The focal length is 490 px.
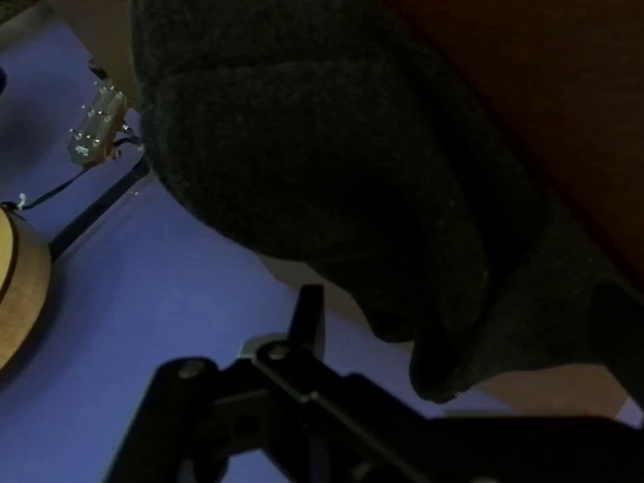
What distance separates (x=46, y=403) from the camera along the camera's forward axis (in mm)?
595

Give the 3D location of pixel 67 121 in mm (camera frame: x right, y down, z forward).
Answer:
(-430, -204, 879)

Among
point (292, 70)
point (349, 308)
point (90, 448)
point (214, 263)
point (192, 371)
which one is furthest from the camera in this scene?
point (214, 263)

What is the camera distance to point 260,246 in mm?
149

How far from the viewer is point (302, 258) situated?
0.516ft

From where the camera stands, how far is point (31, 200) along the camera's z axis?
0.790m

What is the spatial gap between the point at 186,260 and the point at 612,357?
0.565 meters

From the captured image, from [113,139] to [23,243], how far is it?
6.81 inches

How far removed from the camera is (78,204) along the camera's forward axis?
29.10 inches

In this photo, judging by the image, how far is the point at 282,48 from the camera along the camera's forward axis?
0.131 meters

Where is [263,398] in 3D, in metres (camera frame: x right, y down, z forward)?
(-0.013, 0.036, 0.113)

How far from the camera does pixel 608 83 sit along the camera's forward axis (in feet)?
0.404

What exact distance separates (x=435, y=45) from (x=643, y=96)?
0.196 feet

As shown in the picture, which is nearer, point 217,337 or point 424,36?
point 424,36

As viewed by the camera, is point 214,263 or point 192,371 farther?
point 214,263

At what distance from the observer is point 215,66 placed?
0.432 ft

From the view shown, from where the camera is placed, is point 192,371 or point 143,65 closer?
point 192,371

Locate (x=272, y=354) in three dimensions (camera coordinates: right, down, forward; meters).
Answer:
(-0.011, 0.026, 0.114)

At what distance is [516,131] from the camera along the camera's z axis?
15.6 centimetres

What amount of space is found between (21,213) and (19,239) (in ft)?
0.583

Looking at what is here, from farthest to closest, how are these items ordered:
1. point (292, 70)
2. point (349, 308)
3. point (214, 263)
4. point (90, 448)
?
point (214, 263), point (90, 448), point (349, 308), point (292, 70)

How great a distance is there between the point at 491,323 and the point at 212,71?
0.128 m

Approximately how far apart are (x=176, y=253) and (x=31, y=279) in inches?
6.32
